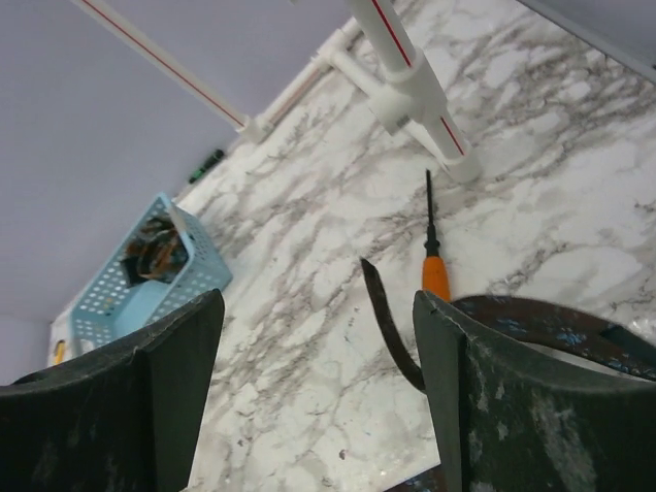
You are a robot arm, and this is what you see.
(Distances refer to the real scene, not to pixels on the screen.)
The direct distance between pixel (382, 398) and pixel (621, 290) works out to 24.1cm.
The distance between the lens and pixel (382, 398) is 41.8cm.
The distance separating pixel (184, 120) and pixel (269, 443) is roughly 55.6cm.
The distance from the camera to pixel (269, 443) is 47.7cm.
